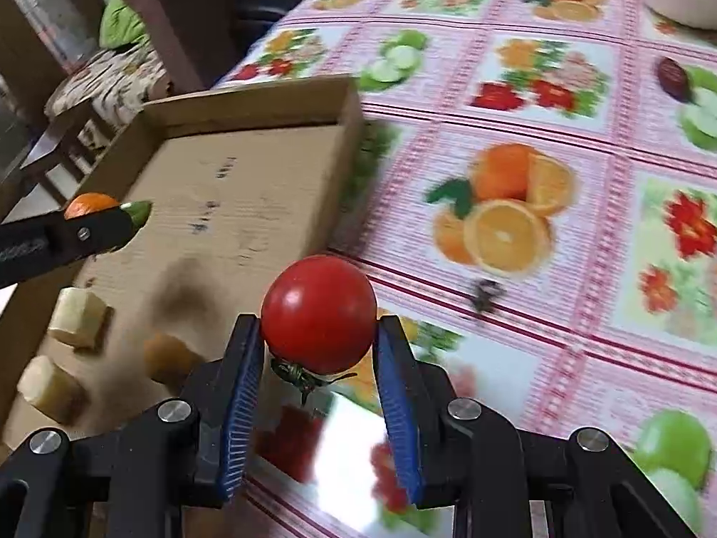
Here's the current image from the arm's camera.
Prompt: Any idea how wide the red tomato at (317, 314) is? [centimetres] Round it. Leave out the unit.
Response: 3

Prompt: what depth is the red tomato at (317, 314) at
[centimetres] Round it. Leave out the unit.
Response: 11

